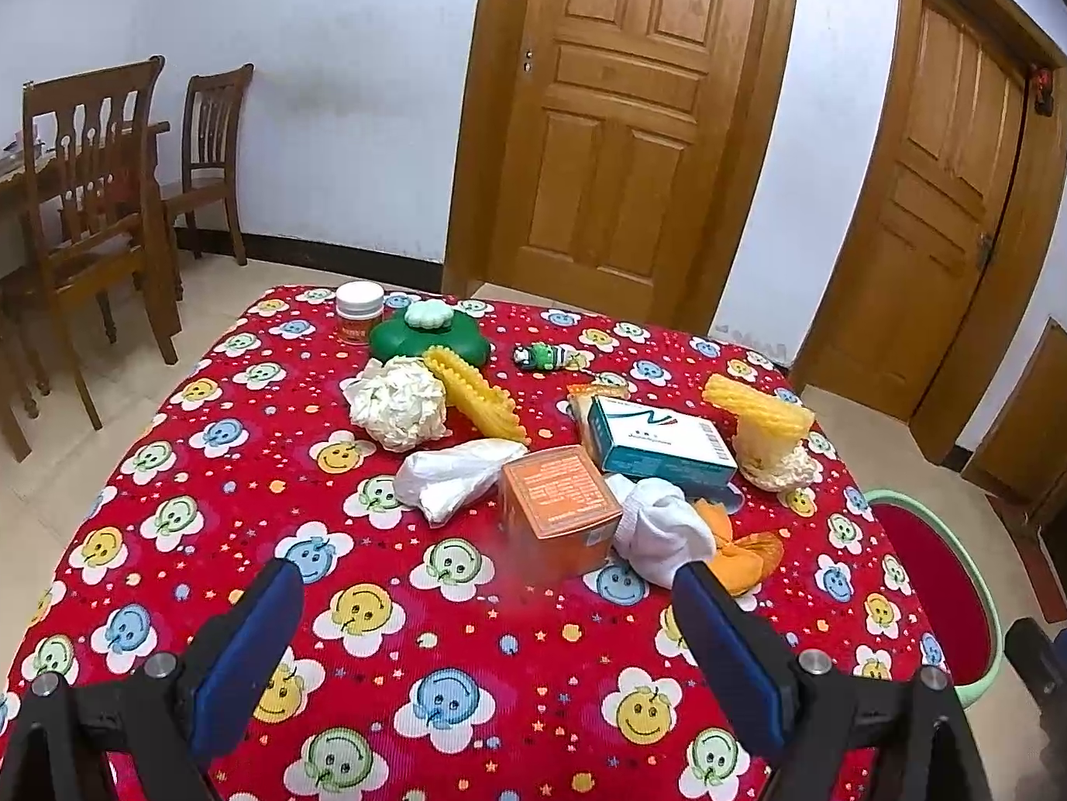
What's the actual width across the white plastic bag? approx. 0.032 m
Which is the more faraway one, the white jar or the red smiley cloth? the white jar
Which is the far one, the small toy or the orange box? the small toy
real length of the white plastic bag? approx. 0.064 m
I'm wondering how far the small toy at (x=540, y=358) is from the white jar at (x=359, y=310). approx. 0.151 m
